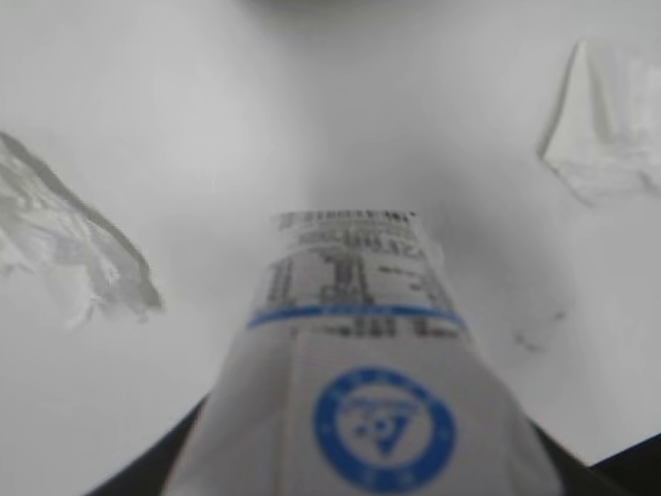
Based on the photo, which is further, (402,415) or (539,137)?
(539,137)

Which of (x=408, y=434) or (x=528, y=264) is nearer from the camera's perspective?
(x=408, y=434)

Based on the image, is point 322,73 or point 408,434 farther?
point 322,73

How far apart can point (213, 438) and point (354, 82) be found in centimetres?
17.0

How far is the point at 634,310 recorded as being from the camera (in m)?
0.26

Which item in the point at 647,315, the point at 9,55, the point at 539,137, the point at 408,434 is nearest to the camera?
the point at 408,434

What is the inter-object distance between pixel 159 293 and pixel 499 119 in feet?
0.49

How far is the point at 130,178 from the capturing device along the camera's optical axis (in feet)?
0.74

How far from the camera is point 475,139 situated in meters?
0.23

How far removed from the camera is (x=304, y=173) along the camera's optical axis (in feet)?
0.75

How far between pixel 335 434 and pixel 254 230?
0.573ft

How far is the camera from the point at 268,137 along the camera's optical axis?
8.82 inches

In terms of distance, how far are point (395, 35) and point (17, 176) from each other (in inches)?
5.56

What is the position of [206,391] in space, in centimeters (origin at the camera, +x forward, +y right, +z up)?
(25.0, -5.2, -6.0)

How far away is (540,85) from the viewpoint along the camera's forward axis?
226 millimetres

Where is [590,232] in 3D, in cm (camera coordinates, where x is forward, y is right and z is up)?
(24.5, 10.8, 0.6)

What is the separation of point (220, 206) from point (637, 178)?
0.16 metres

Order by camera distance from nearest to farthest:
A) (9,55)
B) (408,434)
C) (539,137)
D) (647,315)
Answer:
(408,434) < (9,55) < (539,137) < (647,315)

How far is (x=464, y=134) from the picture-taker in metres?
0.23

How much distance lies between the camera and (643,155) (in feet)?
0.71

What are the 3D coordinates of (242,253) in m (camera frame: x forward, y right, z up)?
(0.235, -0.035, -0.002)

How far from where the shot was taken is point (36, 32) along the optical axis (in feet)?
0.68
